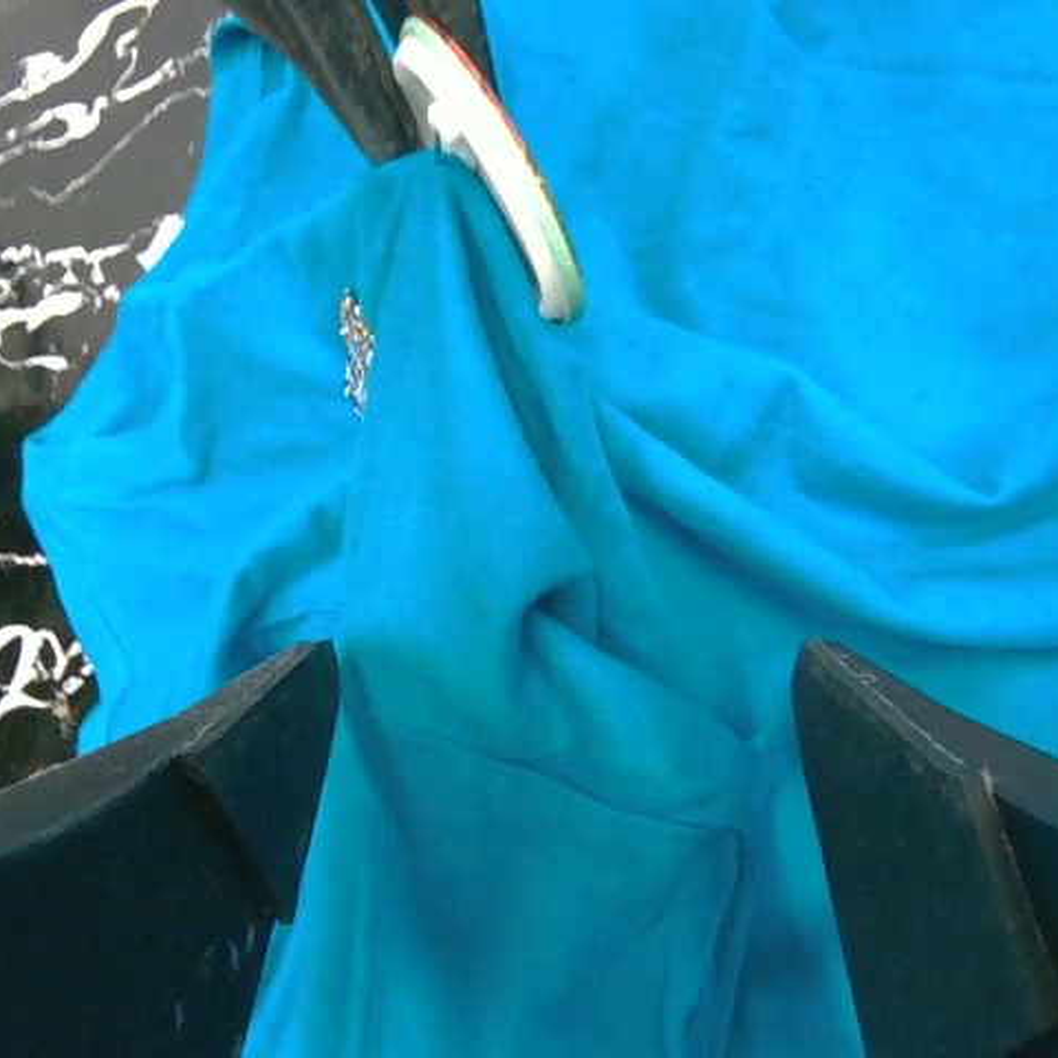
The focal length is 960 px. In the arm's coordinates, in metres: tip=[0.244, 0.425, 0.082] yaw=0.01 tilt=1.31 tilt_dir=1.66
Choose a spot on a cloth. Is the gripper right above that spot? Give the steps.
Cloth: pixel (1012, 402)
Going straight down, the gripper lands at: (526, 651)
Gap right in the picture ~ 0.088 m
Gap up in the picture ~ 0.061 m
Picture right, in the arm's axes = (cos(yaw), sin(yaw)) = (cos(0.01), sin(0.01)) = (1.000, 0.010)
Picture up, in the arm's axes = (-sin(yaw), cos(yaw)) = (-0.010, 1.000)
Move = gap right * picture right + gap up * picture up = 0.088 * (1.000, 0.010) + 0.061 * (-0.010, 1.000) = (0.087, 0.062) m
New position = tip + move = (0.244, 0.425) + (0.087, 0.062) = (0.331, 0.487) m
Distance to move = sqrt(0.087**2 + 0.062**2) = 0.107 m
Lined up (within 0.02 m)? 0.107 >= 0.02, so no
